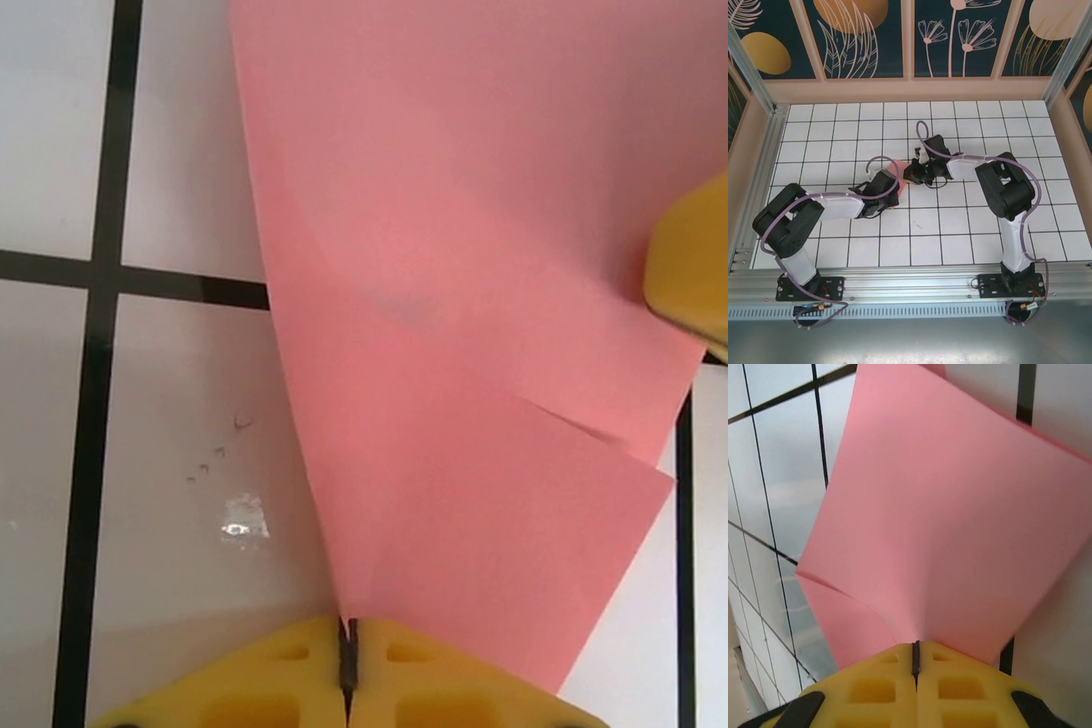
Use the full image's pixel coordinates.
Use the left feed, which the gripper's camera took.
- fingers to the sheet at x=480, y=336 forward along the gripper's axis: 2.8 cm
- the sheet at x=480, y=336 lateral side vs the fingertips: right
